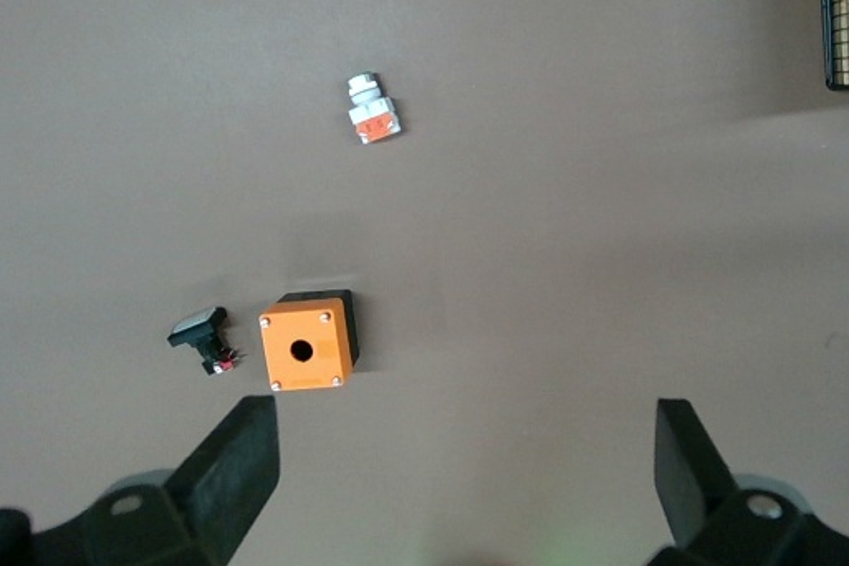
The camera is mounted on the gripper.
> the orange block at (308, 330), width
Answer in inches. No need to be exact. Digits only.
3
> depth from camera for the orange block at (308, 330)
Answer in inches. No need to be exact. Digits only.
23
